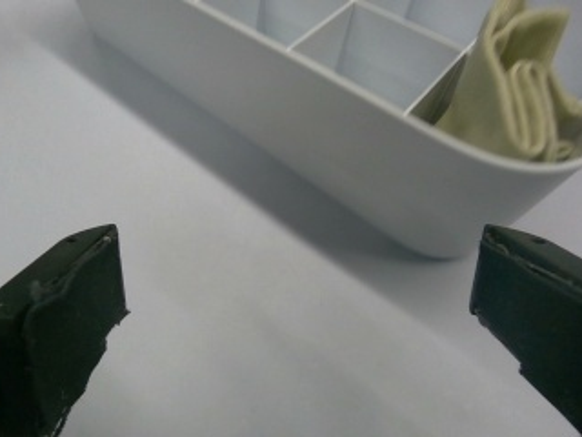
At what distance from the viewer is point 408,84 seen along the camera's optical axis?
0.218 meters

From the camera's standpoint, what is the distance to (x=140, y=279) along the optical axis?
0.599 ft

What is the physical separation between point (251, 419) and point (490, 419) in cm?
9.5

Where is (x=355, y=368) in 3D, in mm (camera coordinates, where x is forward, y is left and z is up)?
(168, -27, -63)

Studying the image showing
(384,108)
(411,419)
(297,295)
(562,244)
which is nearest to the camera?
(384,108)

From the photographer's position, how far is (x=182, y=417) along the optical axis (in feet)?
0.506

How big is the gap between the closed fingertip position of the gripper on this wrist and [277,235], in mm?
85

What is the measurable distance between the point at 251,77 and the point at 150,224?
0.291 feet

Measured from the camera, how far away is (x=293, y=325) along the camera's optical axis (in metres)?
0.175

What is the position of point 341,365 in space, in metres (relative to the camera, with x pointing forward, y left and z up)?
(0.168, -0.021, -0.062)

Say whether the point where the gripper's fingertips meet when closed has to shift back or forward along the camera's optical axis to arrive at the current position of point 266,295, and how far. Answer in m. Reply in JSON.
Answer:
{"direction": "forward", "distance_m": 0.069}

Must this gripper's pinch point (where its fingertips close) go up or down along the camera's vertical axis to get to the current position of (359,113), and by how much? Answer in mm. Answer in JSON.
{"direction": "up", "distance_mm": 44}

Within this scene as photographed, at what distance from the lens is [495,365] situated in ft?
0.565

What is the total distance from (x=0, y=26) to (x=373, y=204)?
0.294 m

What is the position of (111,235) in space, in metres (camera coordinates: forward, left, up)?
(0.084, 0.039, -0.004)

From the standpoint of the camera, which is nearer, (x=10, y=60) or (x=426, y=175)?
(x=426, y=175)

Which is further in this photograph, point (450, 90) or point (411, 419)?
point (450, 90)

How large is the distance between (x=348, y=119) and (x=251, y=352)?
0.103m

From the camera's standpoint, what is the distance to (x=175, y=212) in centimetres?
20.2

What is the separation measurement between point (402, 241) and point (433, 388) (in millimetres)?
64

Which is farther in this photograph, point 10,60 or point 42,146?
point 10,60

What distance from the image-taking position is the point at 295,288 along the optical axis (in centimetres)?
18.4

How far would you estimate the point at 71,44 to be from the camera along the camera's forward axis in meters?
0.264

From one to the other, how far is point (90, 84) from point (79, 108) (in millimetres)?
21

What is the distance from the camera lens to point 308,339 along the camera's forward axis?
0.173 metres

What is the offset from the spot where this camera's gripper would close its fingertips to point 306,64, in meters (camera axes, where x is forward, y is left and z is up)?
(0.030, -0.005, 0.062)

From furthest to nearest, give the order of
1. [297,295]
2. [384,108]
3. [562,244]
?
[562,244]
[297,295]
[384,108]
